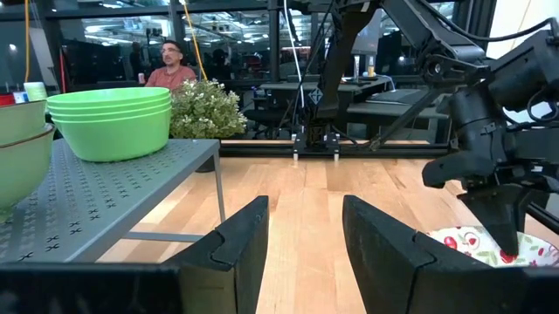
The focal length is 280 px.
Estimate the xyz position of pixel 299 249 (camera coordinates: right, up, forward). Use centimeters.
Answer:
(2.4, -12.3, 39.3)

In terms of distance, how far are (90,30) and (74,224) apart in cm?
367.8

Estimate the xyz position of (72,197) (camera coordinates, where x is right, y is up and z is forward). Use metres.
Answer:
(-0.165, -0.029, 0.220)

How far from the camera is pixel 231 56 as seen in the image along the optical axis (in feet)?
9.749

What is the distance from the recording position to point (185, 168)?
283 millimetres

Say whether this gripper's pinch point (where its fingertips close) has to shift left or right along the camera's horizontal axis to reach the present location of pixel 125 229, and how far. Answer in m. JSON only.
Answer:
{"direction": "left", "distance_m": 0.116}

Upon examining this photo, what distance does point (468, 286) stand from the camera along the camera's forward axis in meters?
0.045

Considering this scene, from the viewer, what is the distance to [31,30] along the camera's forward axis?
2806 millimetres

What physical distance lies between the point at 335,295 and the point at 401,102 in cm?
105.1

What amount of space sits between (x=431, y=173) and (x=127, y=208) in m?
0.305

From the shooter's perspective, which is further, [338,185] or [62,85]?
[62,85]

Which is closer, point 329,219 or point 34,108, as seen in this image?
point 34,108

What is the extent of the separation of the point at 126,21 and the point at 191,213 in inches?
129.17

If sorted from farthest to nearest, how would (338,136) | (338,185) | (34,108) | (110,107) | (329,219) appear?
(338,136), (338,185), (329,219), (110,107), (34,108)

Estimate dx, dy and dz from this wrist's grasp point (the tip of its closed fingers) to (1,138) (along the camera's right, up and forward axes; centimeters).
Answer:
(-16.3, 3.1, 4.3)

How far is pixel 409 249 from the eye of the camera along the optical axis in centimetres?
6.5

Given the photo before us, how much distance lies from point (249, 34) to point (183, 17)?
694 mm

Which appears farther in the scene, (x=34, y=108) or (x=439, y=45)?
(x=439, y=45)

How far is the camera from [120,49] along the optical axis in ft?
9.964

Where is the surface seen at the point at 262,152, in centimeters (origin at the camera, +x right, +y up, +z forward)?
(-5.6, 2.4, 80.8)

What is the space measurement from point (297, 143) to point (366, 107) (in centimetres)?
50.2

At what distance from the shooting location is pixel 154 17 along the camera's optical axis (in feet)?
9.707

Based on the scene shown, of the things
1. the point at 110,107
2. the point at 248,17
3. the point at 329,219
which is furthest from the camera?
the point at 248,17

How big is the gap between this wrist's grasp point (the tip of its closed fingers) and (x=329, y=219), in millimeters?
374

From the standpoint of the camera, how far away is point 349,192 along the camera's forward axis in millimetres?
561

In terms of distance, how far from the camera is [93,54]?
304.1 cm

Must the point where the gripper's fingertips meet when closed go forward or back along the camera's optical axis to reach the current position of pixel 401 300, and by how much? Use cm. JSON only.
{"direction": "back", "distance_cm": 4.4}
